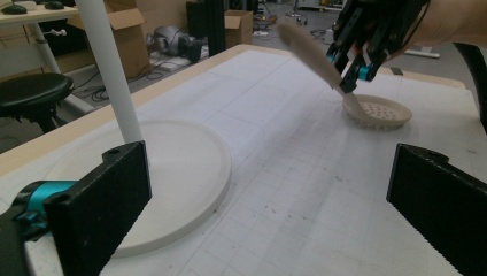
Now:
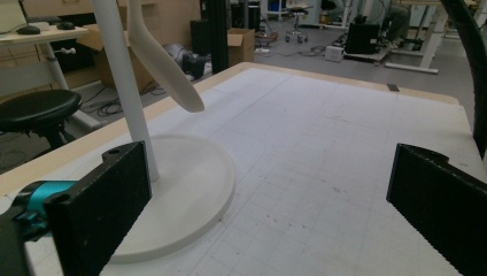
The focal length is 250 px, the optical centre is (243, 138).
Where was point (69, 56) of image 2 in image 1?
[60, 39]
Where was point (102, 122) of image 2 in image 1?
[97, 107]
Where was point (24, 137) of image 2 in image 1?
[16, 122]
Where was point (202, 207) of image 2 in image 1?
[196, 197]
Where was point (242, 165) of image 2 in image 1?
[239, 152]
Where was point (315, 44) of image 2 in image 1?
[314, 27]
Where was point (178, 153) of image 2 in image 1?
[171, 140]
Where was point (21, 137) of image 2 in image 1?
[13, 122]
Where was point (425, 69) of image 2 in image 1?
[426, 54]
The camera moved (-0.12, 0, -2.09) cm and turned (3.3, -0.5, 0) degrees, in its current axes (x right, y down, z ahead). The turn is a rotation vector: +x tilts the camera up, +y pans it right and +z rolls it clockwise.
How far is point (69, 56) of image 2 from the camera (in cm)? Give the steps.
Same point in image 1: (60, 39)
Lens distortion: small
With the camera's turn undone = (60, 39) rotated by (-3.3, 0.5, 0) degrees = (67, 56)
Parallax in x = 67 - 69 = -2 px, too small to triangulate
Estimated depth ~ 229.3 cm
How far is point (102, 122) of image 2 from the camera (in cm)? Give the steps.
Same point in image 1: (97, 107)
Lens distortion: small
With the camera's turn undone = (97, 107) rotated by (-3.3, 0.5, 0) degrees = (101, 122)
Parallax in x = 101 - 102 = -1 px, too small to triangulate
Estimated depth ~ 188.7 cm
